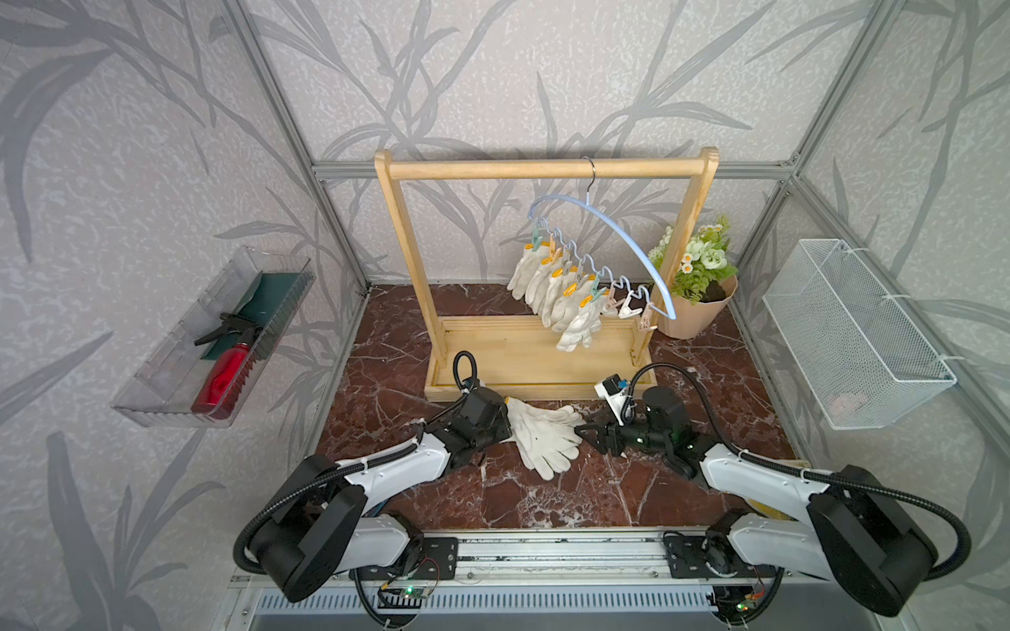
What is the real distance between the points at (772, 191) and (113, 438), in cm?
140.0
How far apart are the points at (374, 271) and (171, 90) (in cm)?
66.4
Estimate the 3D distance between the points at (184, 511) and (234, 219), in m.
0.517
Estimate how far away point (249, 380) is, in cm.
62.4
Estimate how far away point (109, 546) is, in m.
0.528
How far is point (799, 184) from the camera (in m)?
0.939
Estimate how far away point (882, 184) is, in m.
0.752
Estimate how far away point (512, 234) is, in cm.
114.1
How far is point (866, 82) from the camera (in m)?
0.781
